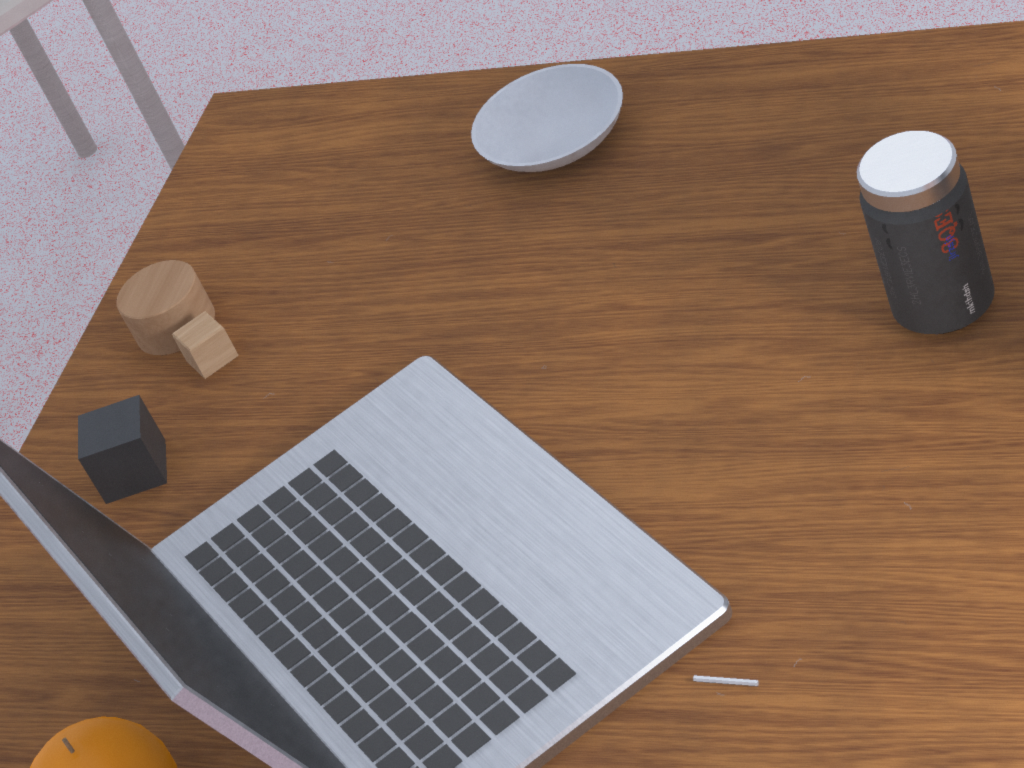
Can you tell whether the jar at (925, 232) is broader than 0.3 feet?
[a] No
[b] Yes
a
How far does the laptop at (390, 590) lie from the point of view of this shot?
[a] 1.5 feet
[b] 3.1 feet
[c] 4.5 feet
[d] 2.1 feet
c
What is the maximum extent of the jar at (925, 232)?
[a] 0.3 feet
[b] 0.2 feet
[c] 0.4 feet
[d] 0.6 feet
c
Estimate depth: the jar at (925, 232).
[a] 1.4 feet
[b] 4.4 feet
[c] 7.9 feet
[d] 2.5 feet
b
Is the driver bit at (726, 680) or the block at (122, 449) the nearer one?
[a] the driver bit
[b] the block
a
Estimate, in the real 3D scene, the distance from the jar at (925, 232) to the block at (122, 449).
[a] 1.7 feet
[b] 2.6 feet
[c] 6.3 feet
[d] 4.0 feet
a
